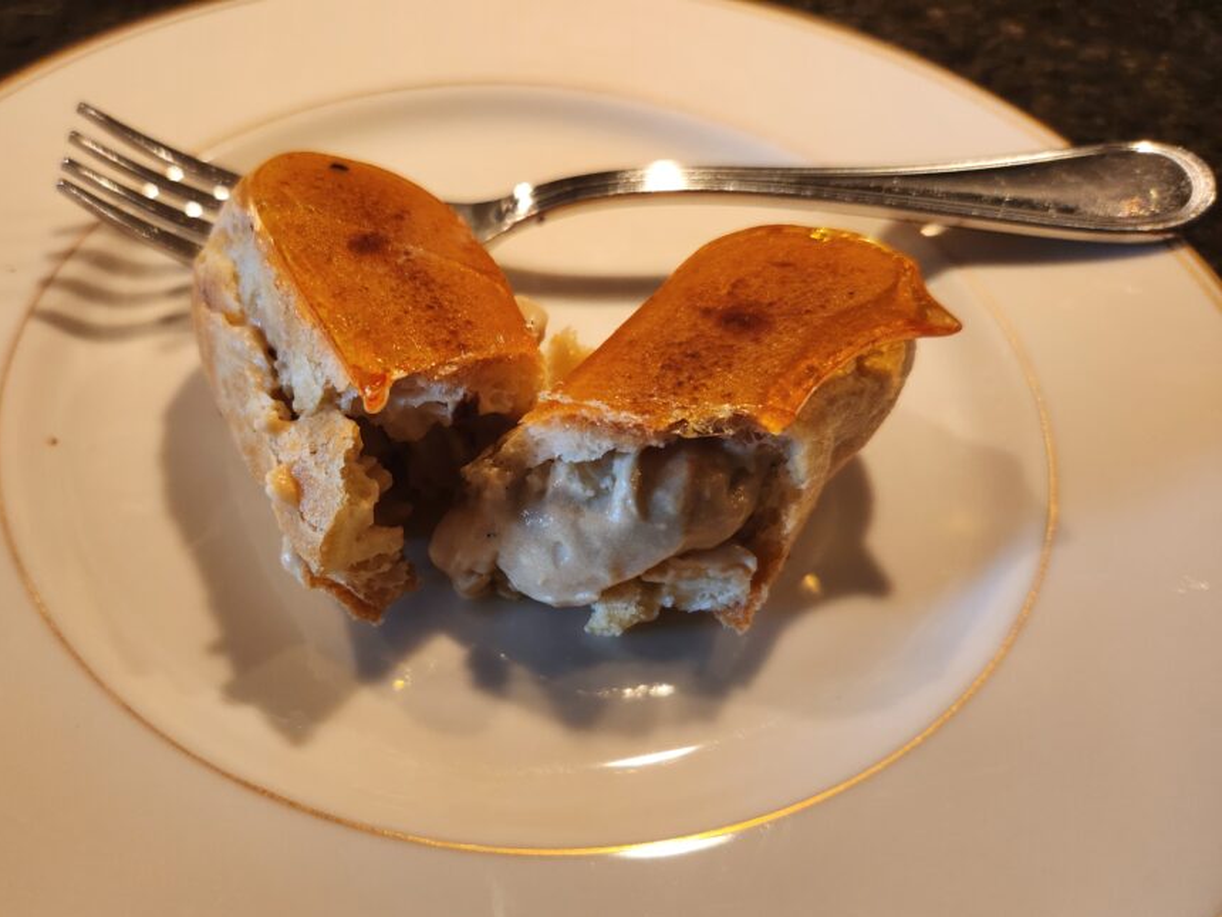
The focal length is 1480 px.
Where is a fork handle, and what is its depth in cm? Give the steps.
Pixel: (938, 192)
Endpoints: (507, 198), (1212, 192)
Span in pixels = √((1212 - 507)² + (198 - 192)²) = 705 px
True span ≈ 12.7 cm
Distance from the camera = focal length · true span / span in pixels = 1480 · 12.7 / 705 = 26.7 cm
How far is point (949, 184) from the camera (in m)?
0.266
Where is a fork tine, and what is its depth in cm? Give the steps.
Pixel: (158, 148)
Endpoints: (76, 107), (233, 185)
Span in pixels = √((233 - 76)² + (185 - 107)²) = 175 px
True span ≈ 3.2 cm
Distance from the camera = focal length · true span / span in pixels = 1480 · 3.2 / 175 = 27.1 cm
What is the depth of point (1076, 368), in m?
0.247
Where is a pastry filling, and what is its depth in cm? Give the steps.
Pixel: (606, 522)
Endpoints: (431, 553), (759, 492)
Span in pixels = √((759 - 431)² + (553 - 492)²) = 334 px
True span ≈ 4.8 cm
Distance from the camera = focal length · true span / span in pixels = 1480 · 4.8 / 334 = 21.3 cm
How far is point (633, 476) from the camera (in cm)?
20.8
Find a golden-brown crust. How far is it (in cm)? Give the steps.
Pixel: (746, 336)
Endpoints: (526, 420), (918, 267)
Span in pixels = √((918 - 526)² + (420 - 267)²) = 421 px
True span ≈ 6.0 cm
Distance from the camera = focal length · true span / span in pixels = 1480 · 6.0 / 421 = 21.1 cm
